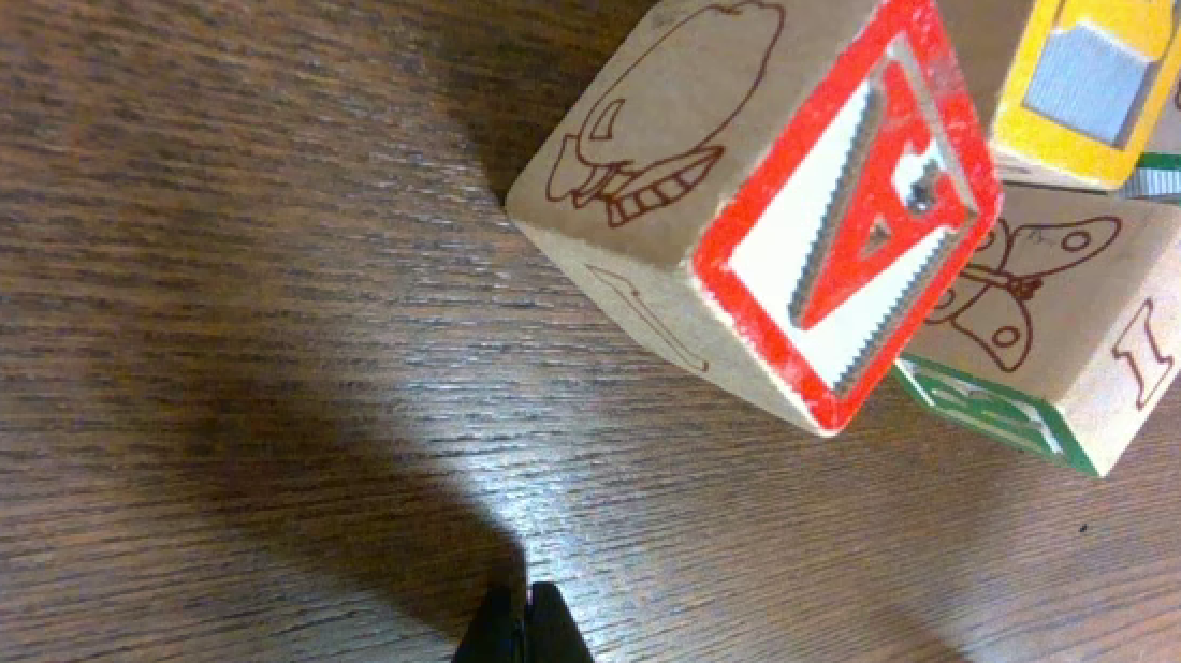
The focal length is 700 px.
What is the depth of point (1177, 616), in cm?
27.0
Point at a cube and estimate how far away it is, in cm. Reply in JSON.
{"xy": [752, 194], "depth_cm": 5.2}
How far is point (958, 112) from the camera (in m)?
0.06
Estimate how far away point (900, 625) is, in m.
0.16
